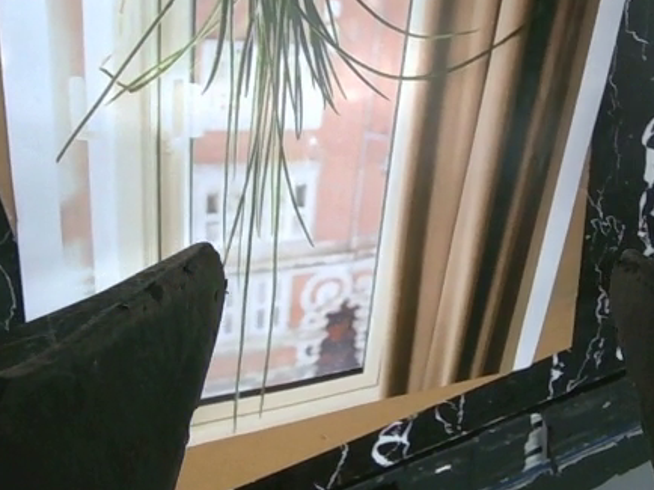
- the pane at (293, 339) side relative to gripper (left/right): left
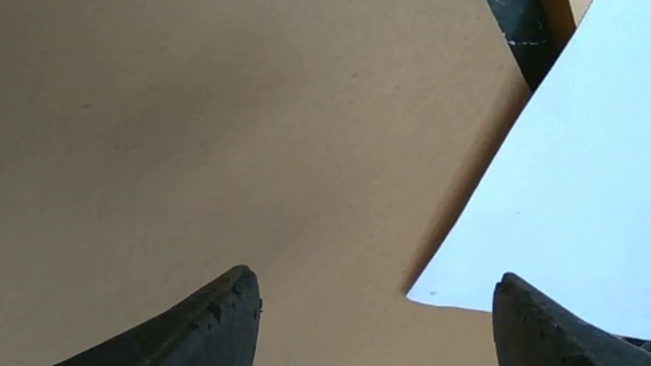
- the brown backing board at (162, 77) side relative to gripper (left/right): left
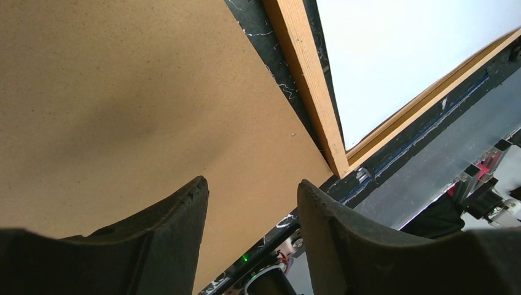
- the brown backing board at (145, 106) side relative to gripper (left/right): left
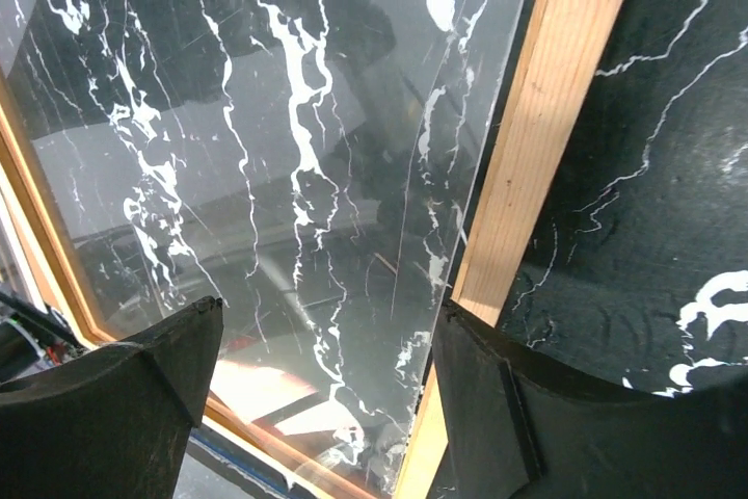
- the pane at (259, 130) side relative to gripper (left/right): left
